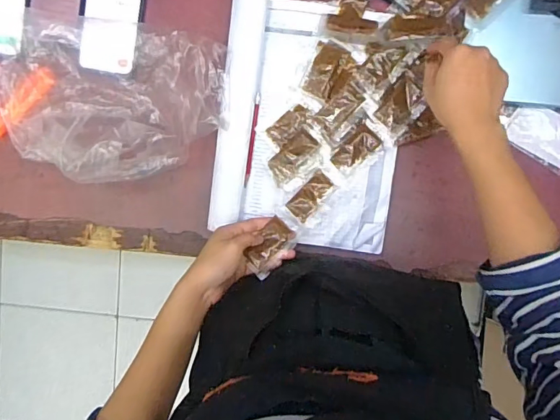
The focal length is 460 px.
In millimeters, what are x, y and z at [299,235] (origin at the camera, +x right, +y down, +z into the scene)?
(23, 31, 562)

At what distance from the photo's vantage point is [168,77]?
564 mm

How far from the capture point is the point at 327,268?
48.9cm

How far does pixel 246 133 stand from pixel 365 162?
15.2 centimetres

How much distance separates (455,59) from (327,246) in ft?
0.862

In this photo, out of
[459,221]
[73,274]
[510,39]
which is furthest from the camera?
[73,274]

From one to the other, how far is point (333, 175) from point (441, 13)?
226mm

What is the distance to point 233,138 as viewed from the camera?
57.5 centimetres

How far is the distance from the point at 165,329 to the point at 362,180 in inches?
11.53

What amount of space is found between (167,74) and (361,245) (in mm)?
319

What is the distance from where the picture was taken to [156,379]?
0.460 m

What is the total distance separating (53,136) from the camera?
23.17 inches

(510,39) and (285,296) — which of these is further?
(510,39)

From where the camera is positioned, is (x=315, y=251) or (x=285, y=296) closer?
(x=285, y=296)

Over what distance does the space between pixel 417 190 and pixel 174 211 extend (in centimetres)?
32.4

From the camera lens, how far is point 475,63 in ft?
1.460

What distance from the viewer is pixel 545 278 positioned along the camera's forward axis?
1.336 ft

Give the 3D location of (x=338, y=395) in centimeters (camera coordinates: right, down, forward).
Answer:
(5.1, 16.1, 40.5)

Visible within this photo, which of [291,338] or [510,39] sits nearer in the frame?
[291,338]

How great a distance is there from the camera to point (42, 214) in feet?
2.194

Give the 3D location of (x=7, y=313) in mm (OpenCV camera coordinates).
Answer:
(-953, 362, 1624)

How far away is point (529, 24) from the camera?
0.542 meters

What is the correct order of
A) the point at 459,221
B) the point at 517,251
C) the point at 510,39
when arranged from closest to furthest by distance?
the point at 517,251, the point at 510,39, the point at 459,221
